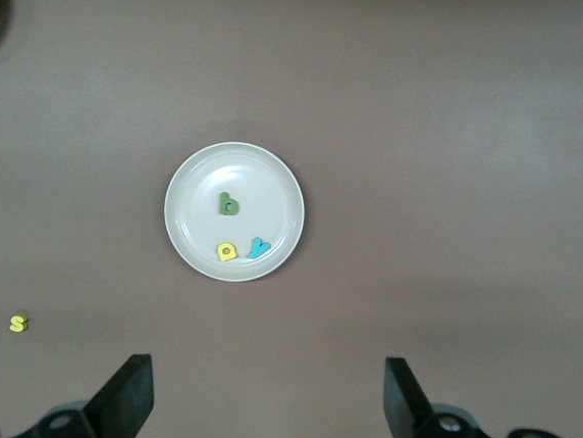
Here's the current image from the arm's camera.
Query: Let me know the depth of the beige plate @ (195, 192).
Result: 57.9 cm
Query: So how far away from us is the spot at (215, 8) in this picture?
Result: 56.1 cm
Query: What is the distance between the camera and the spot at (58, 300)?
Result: 60.4 cm
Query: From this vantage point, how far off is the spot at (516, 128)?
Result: 57.3 cm
